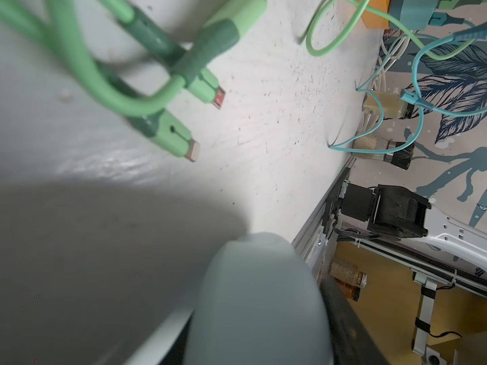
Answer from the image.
What's the distance from my viewpoint to the teal charger cube at (414,0)?
Answer:
About 248 mm
How far does the teal charger cube at (414,0) sit to either side of the jaws?
Answer:
Right 155 mm
Using the camera on the wrist, should the hand be nudged up or down to point right at the teal charger cube at (414,0)?
Answer:
Up
